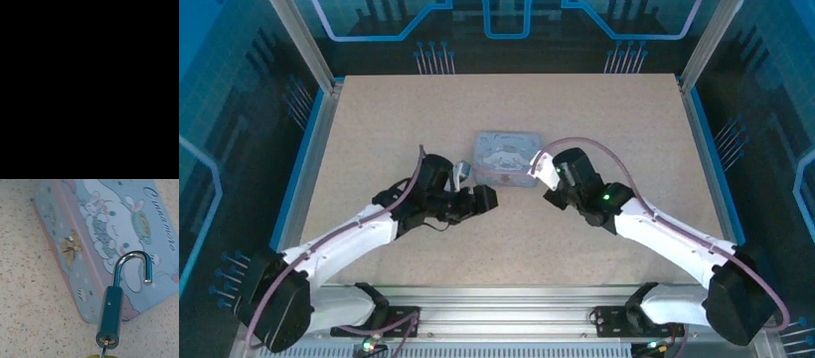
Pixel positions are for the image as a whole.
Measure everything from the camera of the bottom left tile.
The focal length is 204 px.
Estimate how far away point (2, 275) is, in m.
0.21
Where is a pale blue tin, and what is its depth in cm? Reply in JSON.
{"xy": [90, 216], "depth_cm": 18.7}
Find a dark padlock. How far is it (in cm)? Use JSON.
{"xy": [111, 315], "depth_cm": 9.3}
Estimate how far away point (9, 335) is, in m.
0.20
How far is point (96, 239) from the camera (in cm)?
18.6
